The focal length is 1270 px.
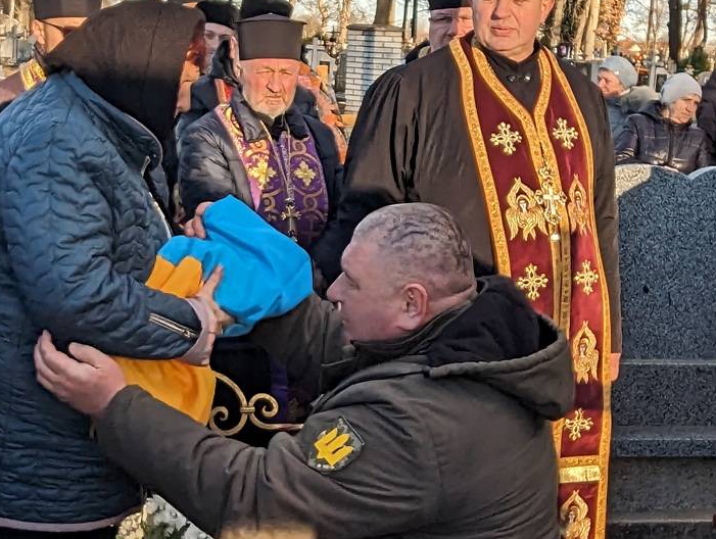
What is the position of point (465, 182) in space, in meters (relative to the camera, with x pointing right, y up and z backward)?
(0.32, 0.26, -3.79)

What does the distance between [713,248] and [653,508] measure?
97 cm

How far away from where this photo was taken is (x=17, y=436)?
244 cm

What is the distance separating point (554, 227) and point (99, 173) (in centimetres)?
182

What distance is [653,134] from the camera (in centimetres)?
708

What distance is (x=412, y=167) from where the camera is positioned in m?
3.81

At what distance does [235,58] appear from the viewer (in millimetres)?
5631

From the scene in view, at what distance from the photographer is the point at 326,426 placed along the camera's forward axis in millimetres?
2200

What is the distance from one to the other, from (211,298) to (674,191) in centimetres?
250

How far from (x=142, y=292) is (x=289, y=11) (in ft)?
16.1

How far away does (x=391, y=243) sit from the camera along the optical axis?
2265 mm

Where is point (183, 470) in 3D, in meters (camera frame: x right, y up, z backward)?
(-0.31, -0.35, -2.23)

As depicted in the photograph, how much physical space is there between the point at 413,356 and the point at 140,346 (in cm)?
52

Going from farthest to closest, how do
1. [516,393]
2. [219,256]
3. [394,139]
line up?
1. [394,139]
2. [219,256]
3. [516,393]

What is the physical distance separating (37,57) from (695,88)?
379 centimetres

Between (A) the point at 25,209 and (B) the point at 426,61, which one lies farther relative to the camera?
(B) the point at 426,61

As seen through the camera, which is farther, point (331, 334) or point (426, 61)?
point (426, 61)

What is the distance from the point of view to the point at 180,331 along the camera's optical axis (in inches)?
95.6

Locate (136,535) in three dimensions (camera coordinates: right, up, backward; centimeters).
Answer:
(-66, -79, -373)

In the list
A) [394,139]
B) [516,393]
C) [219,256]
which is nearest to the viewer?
[516,393]

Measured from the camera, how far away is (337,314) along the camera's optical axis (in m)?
2.99

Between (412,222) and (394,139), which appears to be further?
(394,139)

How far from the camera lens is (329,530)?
218 cm
